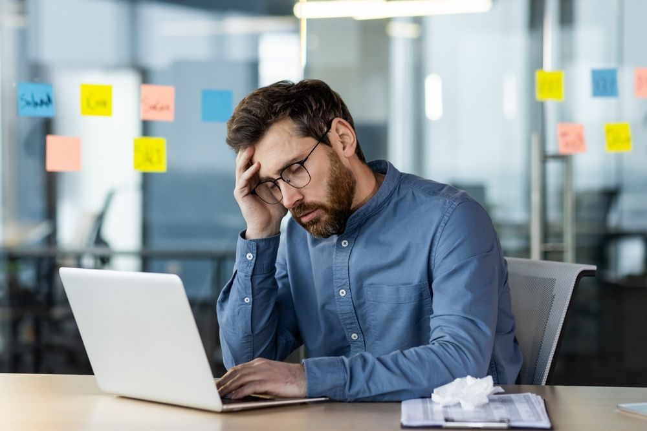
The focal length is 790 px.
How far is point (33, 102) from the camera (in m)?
3.363
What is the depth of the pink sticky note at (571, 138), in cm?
342.0
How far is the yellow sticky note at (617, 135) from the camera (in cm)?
343.0
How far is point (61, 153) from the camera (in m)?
3.455
